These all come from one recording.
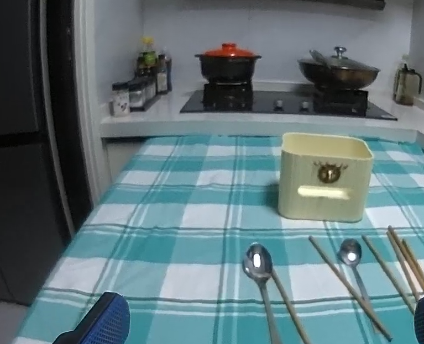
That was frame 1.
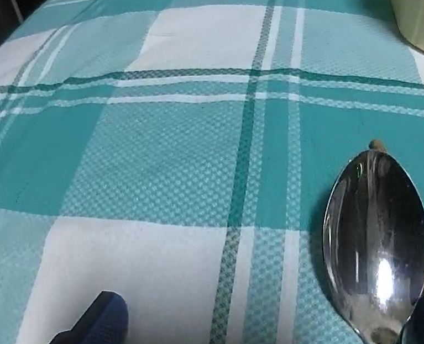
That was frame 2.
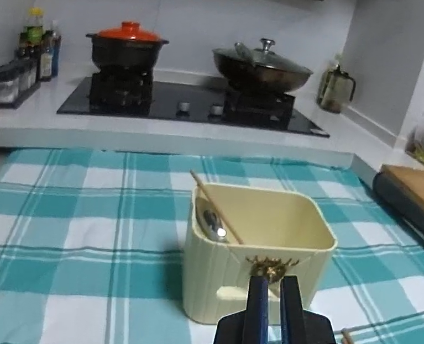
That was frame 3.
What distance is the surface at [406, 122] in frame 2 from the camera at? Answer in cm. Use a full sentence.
The distance between the lens and the surface at [406, 122] in frame 2 is 14.5cm.
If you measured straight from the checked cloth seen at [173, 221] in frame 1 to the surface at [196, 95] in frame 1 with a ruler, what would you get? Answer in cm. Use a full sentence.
Measured point to point, the checked cloth seen at [173, 221] in frame 1 and the surface at [196, 95] in frame 1 are 86.9cm apart.
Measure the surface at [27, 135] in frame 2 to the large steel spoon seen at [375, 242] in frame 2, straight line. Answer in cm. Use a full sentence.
The distance from the surface at [27, 135] in frame 2 to the large steel spoon seen at [375, 242] in frame 2 is 18.4cm.
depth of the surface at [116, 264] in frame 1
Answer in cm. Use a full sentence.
The distance between the lens and the surface at [116, 264] in frame 1 is 48.4cm.
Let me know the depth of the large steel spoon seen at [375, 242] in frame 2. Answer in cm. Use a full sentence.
The z-distance from the camera to the large steel spoon seen at [375, 242] in frame 2 is 9.8cm.
